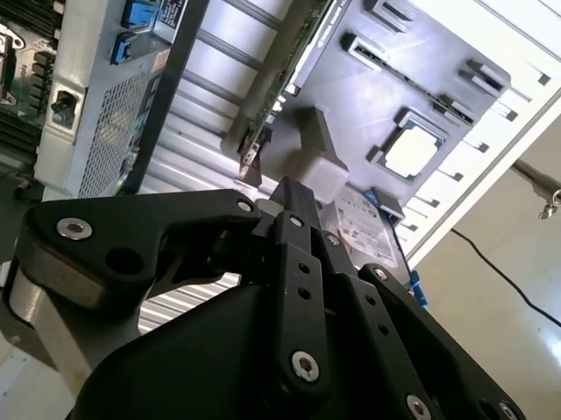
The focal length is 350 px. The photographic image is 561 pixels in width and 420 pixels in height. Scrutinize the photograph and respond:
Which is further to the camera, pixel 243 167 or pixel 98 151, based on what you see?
pixel 243 167

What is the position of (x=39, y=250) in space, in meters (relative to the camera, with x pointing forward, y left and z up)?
(0.064, 0.045, -0.008)

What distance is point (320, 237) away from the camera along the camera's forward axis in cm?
12.3

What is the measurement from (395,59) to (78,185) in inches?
11.27

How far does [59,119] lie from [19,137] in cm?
21.4

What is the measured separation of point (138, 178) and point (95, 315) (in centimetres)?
32.6

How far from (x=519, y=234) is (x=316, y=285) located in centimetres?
181.8

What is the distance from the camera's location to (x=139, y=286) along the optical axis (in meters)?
0.067

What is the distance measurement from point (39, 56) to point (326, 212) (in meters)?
0.287

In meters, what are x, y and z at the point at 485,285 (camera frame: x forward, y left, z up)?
(1.707, -1.021, -0.380)

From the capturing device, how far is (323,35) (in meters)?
0.245

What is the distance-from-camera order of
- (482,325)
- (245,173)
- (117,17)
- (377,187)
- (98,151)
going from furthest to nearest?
(482,325) → (377,187) → (245,173) → (98,151) → (117,17)

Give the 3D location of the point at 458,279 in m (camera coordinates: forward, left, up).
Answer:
(1.673, -0.867, -0.342)

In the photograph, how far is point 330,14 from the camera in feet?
0.780

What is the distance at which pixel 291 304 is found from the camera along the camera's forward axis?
0.074 meters

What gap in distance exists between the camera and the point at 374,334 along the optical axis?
7.8 centimetres

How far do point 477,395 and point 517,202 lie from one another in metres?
1.685

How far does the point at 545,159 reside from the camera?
131.9cm

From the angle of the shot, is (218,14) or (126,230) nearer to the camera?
(126,230)

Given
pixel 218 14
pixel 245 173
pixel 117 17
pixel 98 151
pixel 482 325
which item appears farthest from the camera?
pixel 482 325

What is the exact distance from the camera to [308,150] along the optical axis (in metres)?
0.275

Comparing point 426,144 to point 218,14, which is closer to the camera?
point 218,14

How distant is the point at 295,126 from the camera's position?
0.354 meters
